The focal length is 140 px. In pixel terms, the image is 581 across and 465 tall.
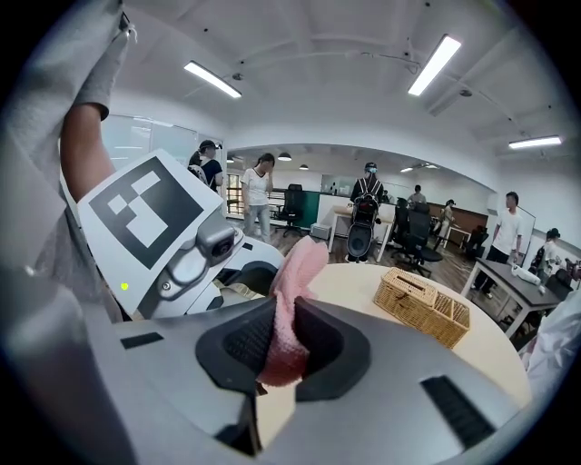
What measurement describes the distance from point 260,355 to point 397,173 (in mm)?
5233

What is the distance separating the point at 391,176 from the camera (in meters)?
3.621

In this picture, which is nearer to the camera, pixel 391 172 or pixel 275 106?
pixel 275 106

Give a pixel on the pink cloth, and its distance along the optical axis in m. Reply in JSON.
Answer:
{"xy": [288, 314], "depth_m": 0.096}

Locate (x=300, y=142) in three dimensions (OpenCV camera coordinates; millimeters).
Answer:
(253, -2209, 3063)

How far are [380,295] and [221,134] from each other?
15.506ft

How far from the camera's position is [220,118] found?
2.992 metres

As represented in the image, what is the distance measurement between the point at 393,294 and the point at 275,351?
42.5 cm

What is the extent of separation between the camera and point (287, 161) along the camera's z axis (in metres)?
4.291

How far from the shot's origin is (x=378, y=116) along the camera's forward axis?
226.8 cm

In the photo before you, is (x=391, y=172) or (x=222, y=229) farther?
(x=391, y=172)

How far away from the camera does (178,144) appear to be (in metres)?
2.209

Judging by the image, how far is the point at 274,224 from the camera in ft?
12.590

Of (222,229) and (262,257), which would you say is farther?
(262,257)

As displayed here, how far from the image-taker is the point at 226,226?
3.67 inches

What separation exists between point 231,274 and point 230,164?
5330 mm

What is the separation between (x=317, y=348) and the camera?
7.1 centimetres

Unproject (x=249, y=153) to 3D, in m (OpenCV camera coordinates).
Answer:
(-1.314, -2.513, 3.989)
